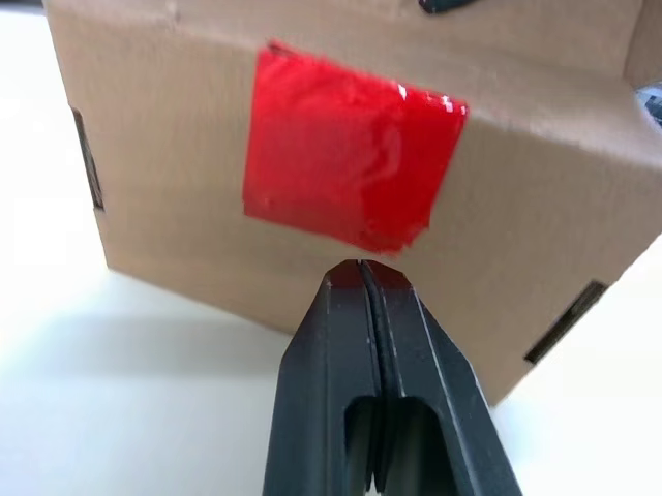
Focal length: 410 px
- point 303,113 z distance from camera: 82 mm.
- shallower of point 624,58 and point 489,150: Point 489,150.
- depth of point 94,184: 119 mm.
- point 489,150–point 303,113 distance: 37 mm.
